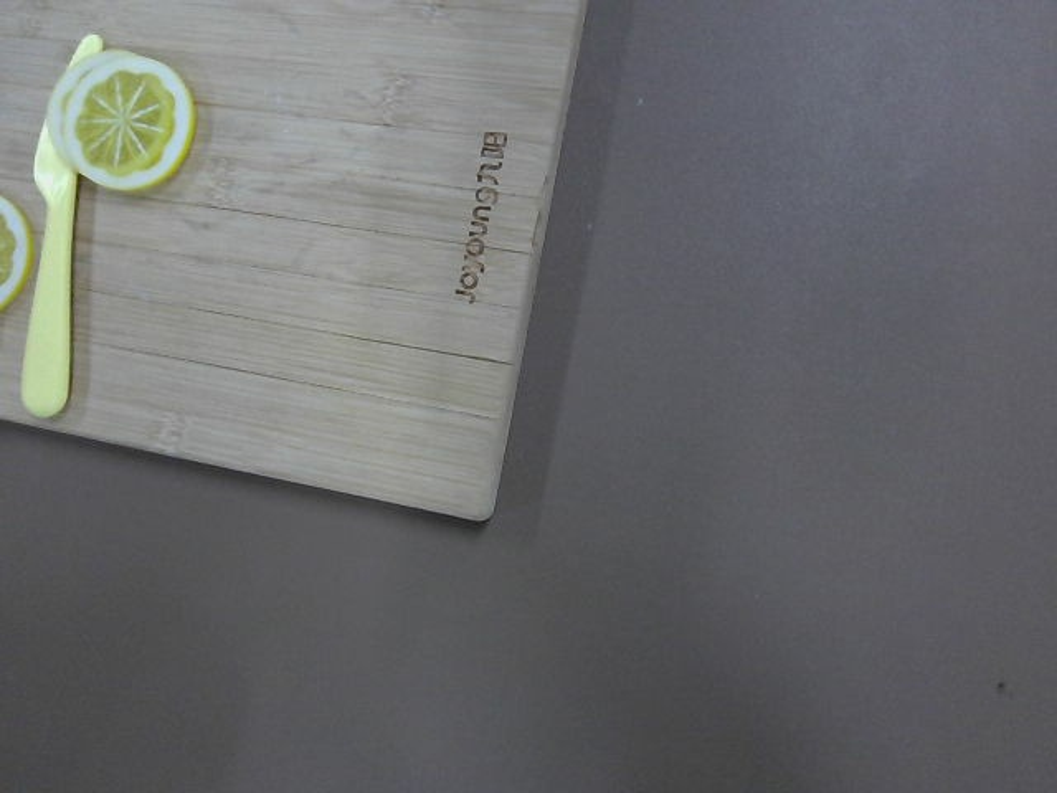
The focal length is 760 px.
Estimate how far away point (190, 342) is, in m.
0.329
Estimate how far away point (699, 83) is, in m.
0.311
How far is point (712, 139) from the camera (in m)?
0.308
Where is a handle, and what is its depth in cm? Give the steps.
Location: (45, 364)
Opposite edges: (45, 417), (50, 204)
Size in pixels = sqrt((50 - 45)**2 + (417 - 204)**2) = 213 px
Real size ~ 9.5 cm
Distance from the camera = focal length * real size / size in pixels = 760 * 9.5 / 213 = 33.9 cm
